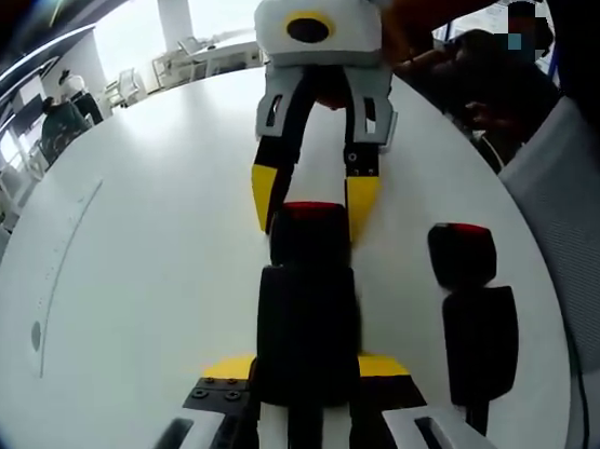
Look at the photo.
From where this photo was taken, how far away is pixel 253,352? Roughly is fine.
Roughly 12cm.
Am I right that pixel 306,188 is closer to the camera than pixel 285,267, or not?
No.
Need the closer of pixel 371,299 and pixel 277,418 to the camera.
Pixel 277,418.
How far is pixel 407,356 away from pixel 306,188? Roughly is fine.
Roughly 15cm.
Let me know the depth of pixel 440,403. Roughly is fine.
Roughly 9cm.
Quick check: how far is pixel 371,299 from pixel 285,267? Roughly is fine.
Roughly 6cm.
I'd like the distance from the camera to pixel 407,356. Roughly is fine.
Roughly 11cm.
